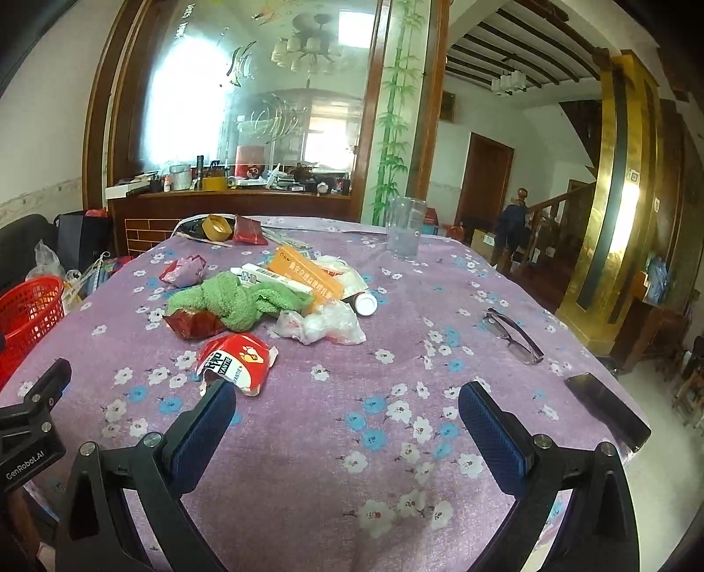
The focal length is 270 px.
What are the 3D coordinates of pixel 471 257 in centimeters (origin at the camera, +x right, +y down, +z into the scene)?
(36.0, -13.4, 71.8)

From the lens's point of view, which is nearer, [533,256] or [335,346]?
[335,346]

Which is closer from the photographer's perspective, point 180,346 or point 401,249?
point 180,346

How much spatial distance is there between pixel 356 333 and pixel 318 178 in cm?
87.2

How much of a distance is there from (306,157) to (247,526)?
47.46 inches

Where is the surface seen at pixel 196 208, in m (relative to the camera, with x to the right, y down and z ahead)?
(-0.605, -0.383, 0.912)

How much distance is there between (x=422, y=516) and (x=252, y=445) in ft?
0.44

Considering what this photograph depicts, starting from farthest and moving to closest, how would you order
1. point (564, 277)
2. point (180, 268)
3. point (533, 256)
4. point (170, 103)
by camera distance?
1. point (533, 256)
2. point (564, 277)
3. point (170, 103)
4. point (180, 268)

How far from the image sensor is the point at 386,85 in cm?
86.8

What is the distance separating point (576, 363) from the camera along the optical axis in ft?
1.03

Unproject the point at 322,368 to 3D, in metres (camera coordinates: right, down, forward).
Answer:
(-0.026, 0.066, 0.274)

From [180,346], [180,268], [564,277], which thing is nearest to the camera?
[180,346]

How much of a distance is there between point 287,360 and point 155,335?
172 millimetres

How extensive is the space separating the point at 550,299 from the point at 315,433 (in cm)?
295.3

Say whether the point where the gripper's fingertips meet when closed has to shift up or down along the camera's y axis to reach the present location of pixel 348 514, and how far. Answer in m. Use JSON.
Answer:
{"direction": "down", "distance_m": 0.098}

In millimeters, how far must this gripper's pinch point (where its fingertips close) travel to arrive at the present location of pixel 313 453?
96

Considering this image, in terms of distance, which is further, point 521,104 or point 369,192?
point 521,104

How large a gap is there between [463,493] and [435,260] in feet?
1.99

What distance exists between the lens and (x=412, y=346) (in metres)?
0.33

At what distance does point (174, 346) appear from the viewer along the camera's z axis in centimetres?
25.9

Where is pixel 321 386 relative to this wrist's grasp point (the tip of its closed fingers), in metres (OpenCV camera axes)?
(-0.026, 0.043, 0.121)

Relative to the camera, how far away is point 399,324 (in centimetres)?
37.1

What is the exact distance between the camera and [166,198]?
0.88 metres

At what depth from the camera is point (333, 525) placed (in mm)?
125

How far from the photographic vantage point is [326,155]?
1040 millimetres

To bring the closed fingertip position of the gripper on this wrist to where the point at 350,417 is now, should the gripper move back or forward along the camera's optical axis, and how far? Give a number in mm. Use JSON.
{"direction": "forward", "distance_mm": 90}

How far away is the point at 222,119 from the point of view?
91.1 centimetres
